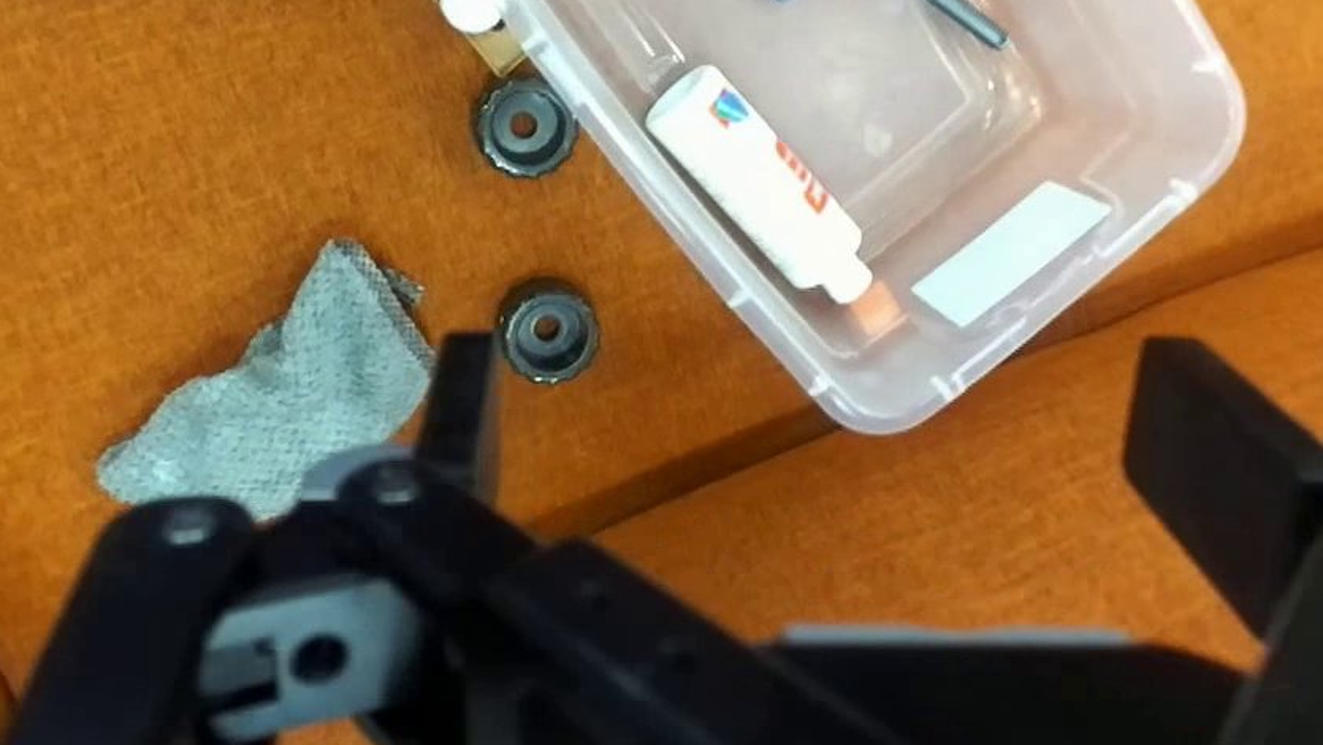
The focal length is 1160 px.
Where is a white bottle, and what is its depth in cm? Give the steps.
Position in the image: (756, 176)
Edges: (670, 87), (864, 294)
Apparent size = √((864 − 670)² + (294 − 87)²) = 284 px
True size ≈ 16.7 cm
Distance = focal length × true size ÷ apparent size = 1160 × 16.7 ÷ 284 = 68.2 cm
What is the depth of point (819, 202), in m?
0.663
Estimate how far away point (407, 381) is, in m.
0.653
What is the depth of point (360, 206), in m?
0.657
